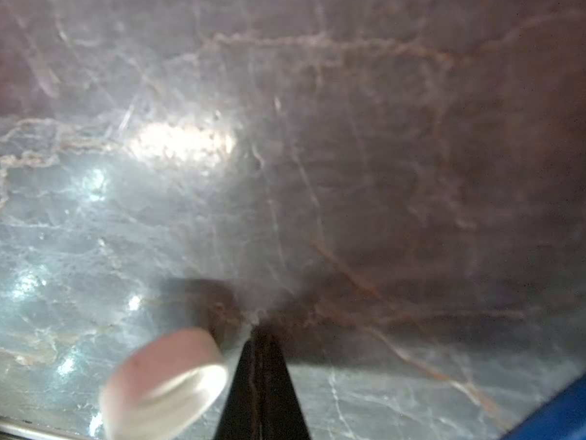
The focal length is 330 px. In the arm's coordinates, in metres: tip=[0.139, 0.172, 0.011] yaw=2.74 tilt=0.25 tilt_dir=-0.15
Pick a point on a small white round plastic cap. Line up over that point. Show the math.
Small white round plastic cap: at (164, 387)
Spot straight below the gripper: (256, 349)
Gap right in the picture ~ -0.020 m
Gap up in the picture ~ 0.007 m (as if seen from straight overhead; perspective puts the point's pixel below the landing spot)
Picture right, in the arm's axes = (cos(yaw), sin(yaw)) = (cos(2.74), sin(2.74)) = (-0.920, 0.391)
Picture up, in the arm's axes = (-sin(yaw), cos(yaw)) = (-0.391, -0.920)
Move = gap right * picture right + gap up * picture up = -0.020 * (-0.920, 0.391) + 0.007 * (-0.391, -0.920) = (0.016, -0.014) m
New position = tip + move = (0.139, 0.172) + (0.016, -0.014) = (0.155, 0.158) m
Distance to move = sqrt(0.016**2 + (-0.014)**2) = 0.021 m
Already lined up (within 0.02 m)? 0.021 >= 0.02, so no
